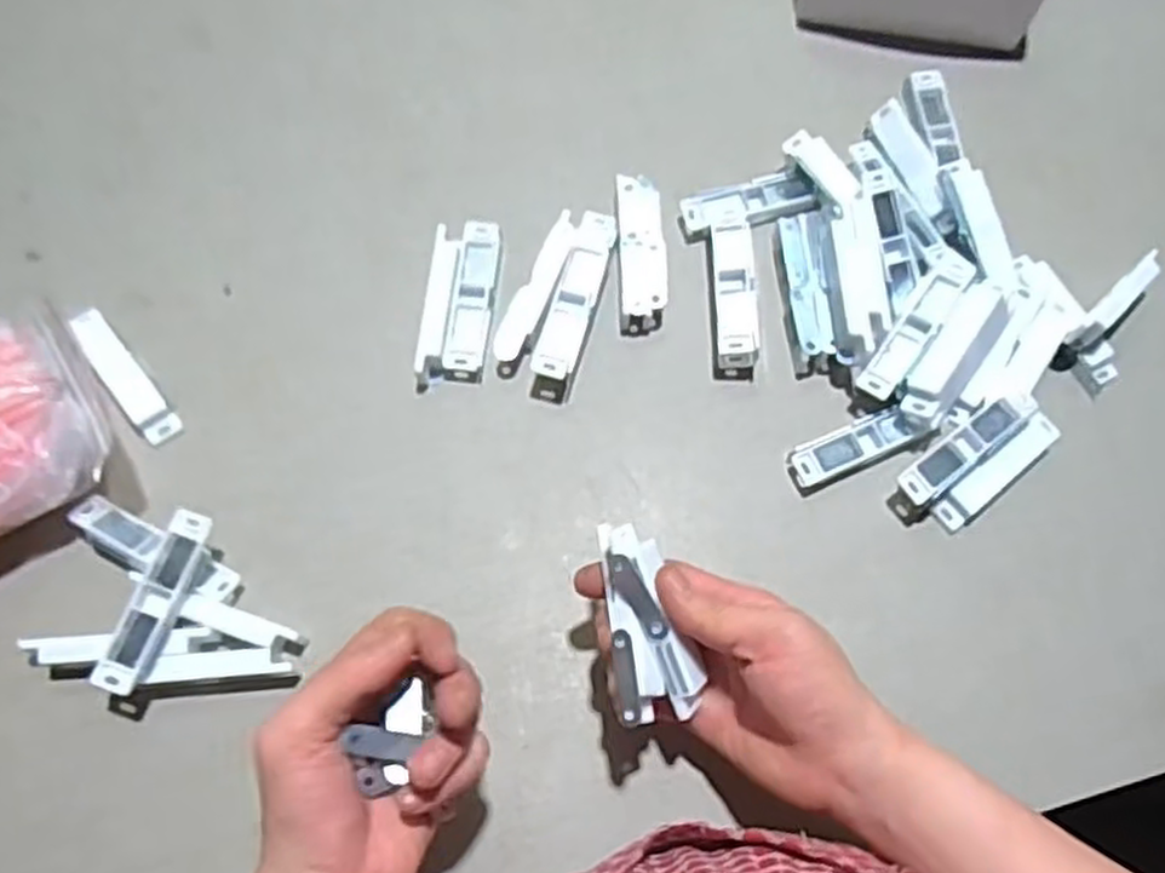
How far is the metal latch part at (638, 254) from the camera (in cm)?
57.2
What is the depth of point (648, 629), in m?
0.43
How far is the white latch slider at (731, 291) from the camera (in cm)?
56.2
